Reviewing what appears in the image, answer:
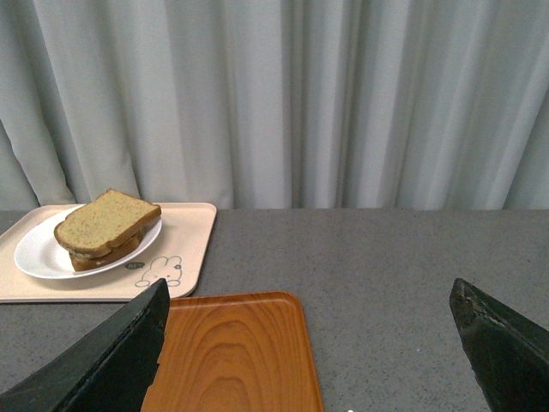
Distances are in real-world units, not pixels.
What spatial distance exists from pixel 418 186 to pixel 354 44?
316mm

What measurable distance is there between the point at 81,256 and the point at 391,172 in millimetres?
574

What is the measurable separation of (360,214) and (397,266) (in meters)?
0.172

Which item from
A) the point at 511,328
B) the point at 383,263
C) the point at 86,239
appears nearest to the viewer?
the point at 511,328

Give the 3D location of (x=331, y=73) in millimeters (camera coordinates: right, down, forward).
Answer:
(98, -237, 591)

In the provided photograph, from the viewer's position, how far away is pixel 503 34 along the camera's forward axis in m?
0.571

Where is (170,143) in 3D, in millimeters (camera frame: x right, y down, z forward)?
(-196, -124, 638)

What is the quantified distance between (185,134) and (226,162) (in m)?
0.096

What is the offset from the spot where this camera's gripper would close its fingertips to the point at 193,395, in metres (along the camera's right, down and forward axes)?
(-0.095, 0.176, 0.263)

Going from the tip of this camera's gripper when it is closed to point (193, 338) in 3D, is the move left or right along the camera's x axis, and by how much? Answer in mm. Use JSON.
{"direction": "left", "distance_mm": 110}

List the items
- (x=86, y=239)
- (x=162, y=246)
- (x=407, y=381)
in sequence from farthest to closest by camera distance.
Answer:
(x=162, y=246), (x=86, y=239), (x=407, y=381)

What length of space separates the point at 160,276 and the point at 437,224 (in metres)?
0.511

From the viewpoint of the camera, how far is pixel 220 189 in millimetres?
698

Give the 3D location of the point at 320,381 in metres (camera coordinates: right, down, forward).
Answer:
(0.050, 0.190, 0.376)

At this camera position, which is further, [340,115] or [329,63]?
[340,115]

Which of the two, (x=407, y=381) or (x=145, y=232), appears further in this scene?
(x=145, y=232)

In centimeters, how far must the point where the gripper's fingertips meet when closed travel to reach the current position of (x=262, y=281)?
43.0

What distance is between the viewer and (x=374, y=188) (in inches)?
27.64

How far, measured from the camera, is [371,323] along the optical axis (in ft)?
1.464

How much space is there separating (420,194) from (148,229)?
545mm

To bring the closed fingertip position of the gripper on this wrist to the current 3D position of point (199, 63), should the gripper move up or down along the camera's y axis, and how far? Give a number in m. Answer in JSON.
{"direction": "up", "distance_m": 0.268}

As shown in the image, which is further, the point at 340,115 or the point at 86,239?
the point at 340,115

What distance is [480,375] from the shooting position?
0.087 metres

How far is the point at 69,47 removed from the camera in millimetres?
541

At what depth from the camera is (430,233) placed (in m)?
0.628

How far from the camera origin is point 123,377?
0.076 meters

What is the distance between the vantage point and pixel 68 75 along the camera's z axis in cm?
56.2
